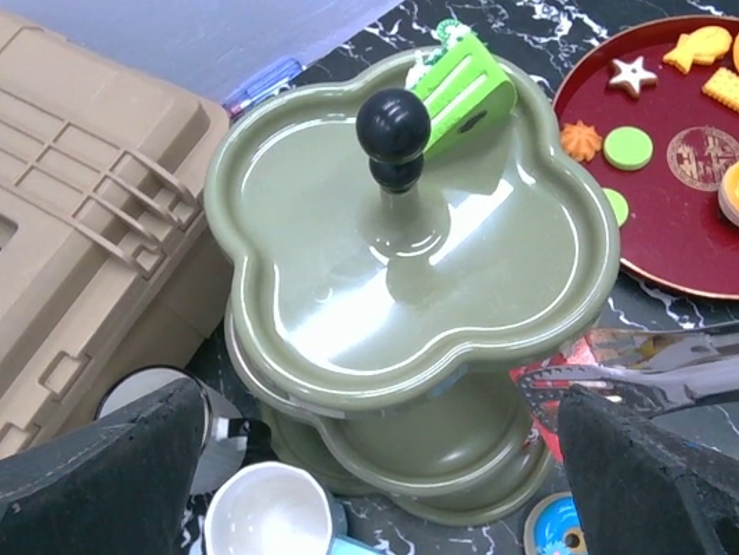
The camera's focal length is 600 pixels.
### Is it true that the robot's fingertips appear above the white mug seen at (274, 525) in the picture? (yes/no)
yes

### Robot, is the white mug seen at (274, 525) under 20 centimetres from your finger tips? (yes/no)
no

